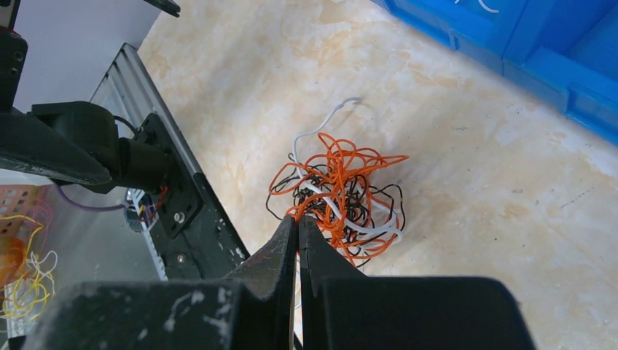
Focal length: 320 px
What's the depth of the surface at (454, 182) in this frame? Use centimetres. 24.2 centimetres.
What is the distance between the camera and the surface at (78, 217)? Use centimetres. 56.1 centimetres.
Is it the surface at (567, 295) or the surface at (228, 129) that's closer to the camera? The surface at (567, 295).
